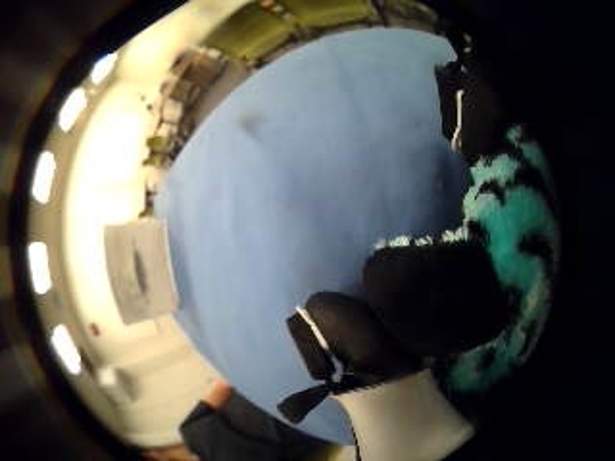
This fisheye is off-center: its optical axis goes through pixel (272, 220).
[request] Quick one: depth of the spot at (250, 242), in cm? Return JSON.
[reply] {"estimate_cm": 11.5}
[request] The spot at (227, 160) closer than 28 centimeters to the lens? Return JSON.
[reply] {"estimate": true}
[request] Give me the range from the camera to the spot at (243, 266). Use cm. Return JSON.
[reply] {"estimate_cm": 12.3}
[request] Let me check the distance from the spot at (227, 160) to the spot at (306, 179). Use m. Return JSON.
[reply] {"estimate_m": 0.086}
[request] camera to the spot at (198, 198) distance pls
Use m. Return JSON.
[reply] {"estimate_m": 0.176}
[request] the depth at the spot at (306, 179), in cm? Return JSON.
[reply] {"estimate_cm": 8.3}
